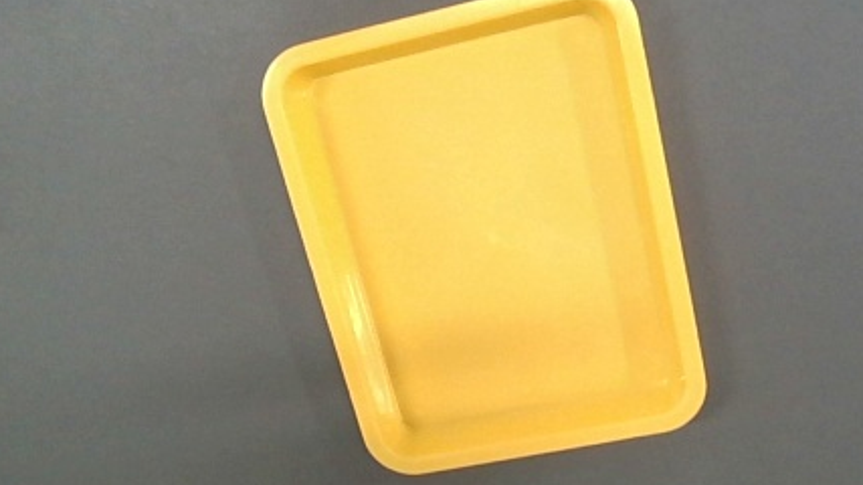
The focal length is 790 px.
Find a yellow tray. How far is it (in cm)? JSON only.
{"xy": [469, 148], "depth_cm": 57.2}
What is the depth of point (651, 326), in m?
0.59
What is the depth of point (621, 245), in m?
0.58
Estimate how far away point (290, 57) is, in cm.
53.9
